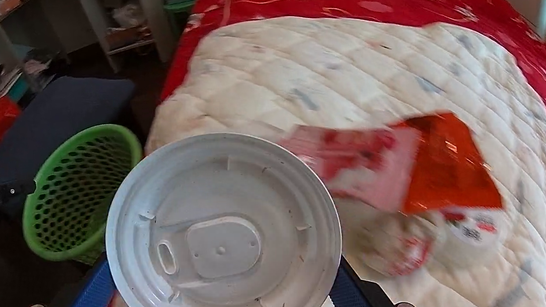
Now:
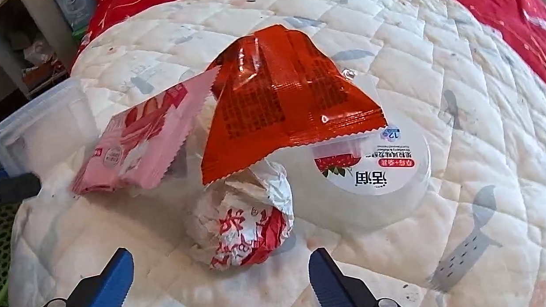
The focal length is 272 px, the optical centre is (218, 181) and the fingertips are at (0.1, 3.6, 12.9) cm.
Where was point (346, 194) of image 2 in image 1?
[457, 240]
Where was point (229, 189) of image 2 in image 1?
[416, 222]
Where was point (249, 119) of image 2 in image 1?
[441, 181]
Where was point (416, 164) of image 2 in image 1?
[496, 232]
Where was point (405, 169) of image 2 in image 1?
[489, 233]
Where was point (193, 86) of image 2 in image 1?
[401, 139]
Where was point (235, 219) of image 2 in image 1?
[415, 241]
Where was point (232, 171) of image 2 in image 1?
[424, 211]
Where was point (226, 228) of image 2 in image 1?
[409, 247]
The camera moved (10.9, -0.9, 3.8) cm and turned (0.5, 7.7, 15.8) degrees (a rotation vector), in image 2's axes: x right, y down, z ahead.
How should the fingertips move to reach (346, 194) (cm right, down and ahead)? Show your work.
Match in image 1: (457, 240)
Lens distortion: too large to triangulate
Estimated depth ≈ 14.4 cm
Right of the camera ≈ 7.4 cm
Down from the camera ≈ 0.7 cm
Offset = (right, down, depth) - fingertips = (7.4, 0.7, 14.4) - (0.1, 3.6, 12.9) = (7.3, -2.9, 1.5) cm
Would closing now pinch that exact spot? no
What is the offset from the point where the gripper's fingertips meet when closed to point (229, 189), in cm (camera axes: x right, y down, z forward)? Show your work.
Match in image 1: (416, 222)
Lens distortion: too large to triangulate
Estimated depth ≈ 12.5 cm
Right of the camera = (x - centre x) × depth / focal length = (229 - 218) × 12.5 / 272 = 0.5 cm
Down from the camera = (y - centre y) × depth / focal length = (189 - 181) × 12.5 / 272 = 0.4 cm
Offset = (right, down, depth) - fingertips = (0.5, 0.4, 12.5) - (0.1, 3.6, 12.9) = (0.4, -3.2, -0.4) cm
Would closing now pinch that exact spot? no
